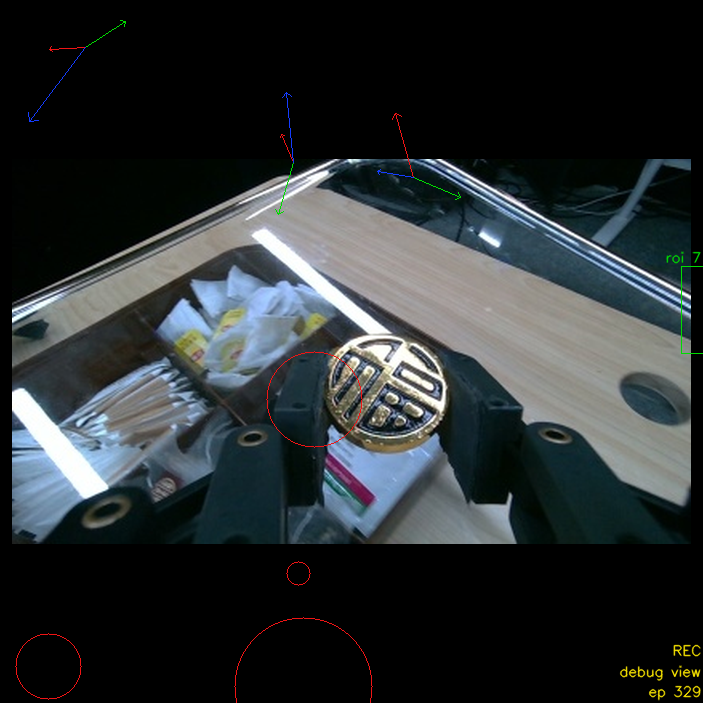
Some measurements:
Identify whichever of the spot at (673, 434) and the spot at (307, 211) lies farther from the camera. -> the spot at (307, 211)
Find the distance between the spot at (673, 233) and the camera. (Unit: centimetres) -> roughly 145.8 centimeters
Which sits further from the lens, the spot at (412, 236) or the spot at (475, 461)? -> the spot at (412, 236)
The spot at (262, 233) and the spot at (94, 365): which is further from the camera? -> the spot at (262, 233)
